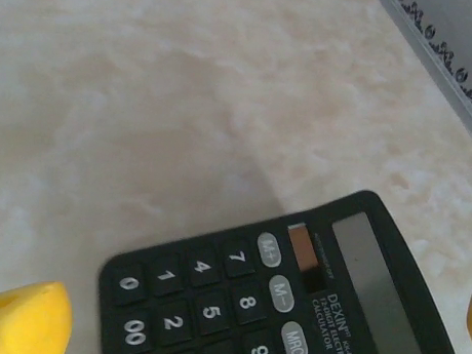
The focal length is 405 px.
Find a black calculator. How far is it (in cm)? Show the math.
Location: (279, 311)
Endpoints: (99, 292), (429, 292)
Size in pixels = 429 - 99 = 330 px
Physical size ≈ 15.1 cm
Distance from the camera = focal length * physical size / size in pixels = 405 * 15.1 / 330 = 18.5 cm
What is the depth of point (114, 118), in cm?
24.9
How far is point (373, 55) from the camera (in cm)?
33.2
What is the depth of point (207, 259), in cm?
19.5
